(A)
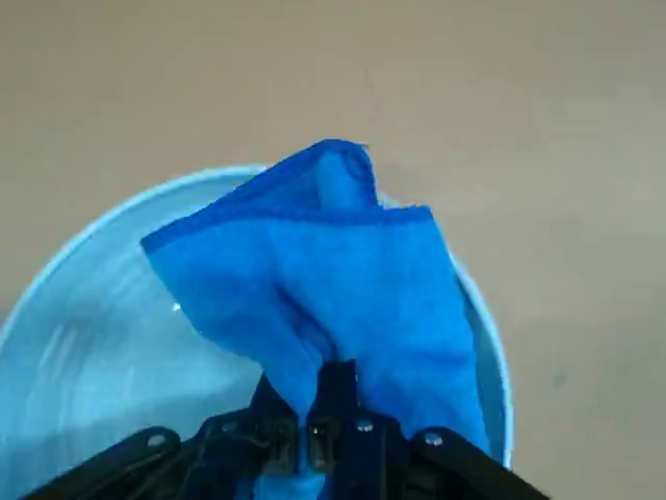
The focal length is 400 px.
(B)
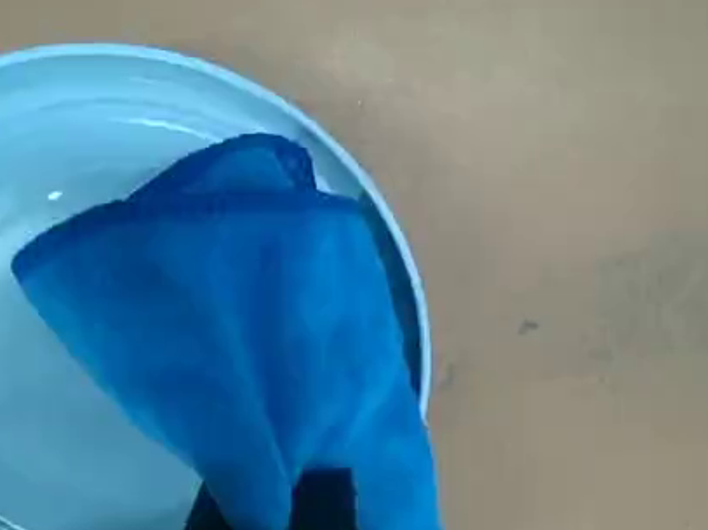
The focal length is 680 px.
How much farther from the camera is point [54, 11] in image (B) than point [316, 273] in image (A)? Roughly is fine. 78 mm
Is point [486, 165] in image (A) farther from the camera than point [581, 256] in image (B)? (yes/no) no
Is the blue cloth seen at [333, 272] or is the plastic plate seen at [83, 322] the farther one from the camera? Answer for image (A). the plastic plate
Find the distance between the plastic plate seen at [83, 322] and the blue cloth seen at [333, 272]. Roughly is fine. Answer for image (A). around 104 mm
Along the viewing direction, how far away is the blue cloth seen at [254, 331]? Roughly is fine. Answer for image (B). around 125 mm
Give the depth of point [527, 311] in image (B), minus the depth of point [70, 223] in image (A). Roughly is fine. 76 mm
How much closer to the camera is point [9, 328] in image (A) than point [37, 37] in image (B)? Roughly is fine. 69 mm
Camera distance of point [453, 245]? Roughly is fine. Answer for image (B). around 238 mm
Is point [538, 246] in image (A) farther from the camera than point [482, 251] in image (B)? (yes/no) no
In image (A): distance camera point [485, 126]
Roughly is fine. around 204 mm
